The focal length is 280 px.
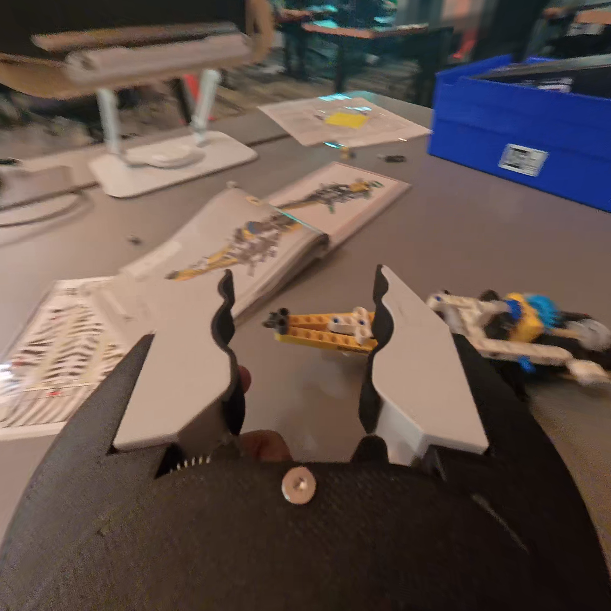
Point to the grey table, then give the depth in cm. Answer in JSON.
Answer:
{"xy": [459, 247], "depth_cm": 28.7}

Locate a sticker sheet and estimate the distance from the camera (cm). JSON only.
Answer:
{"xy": [47, 353], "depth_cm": 21.4}

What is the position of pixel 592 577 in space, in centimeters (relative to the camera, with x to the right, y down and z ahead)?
(4.4, 4.2, 4.6)

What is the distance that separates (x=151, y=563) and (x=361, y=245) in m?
0.281

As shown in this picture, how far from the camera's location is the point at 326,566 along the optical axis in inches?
1.71

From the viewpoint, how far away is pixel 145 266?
271mm

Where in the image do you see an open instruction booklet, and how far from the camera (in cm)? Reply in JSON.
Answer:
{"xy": [284, 226], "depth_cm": 26.2}

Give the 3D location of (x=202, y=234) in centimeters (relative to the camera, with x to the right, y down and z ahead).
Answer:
(-10.4, -7.3, 28.1)

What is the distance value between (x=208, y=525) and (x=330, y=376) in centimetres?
15.5

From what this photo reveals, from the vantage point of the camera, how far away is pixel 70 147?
2358 mm

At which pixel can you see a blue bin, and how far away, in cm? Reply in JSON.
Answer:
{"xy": [536, 131], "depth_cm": 32.4}

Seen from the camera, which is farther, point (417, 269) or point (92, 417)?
point (417, 269)

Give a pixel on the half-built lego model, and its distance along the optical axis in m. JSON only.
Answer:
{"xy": [507, 335], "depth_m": 0.168}

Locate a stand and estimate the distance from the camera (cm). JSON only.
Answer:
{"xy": [171, 163], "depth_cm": 41.6}

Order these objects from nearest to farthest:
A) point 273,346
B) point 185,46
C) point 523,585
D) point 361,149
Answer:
1. point 523,585
2. point 273,346
3. point 185,46
4. point 361,149

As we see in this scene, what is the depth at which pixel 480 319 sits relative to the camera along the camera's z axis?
0.163 metres

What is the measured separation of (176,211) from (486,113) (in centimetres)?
41.1

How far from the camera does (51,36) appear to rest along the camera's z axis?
235mm

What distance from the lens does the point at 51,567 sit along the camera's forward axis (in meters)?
0.046

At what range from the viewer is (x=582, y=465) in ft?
0.527

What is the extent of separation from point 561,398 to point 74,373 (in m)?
0.329

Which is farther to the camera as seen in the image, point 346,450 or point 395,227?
point 395,227

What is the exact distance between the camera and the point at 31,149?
2.346m
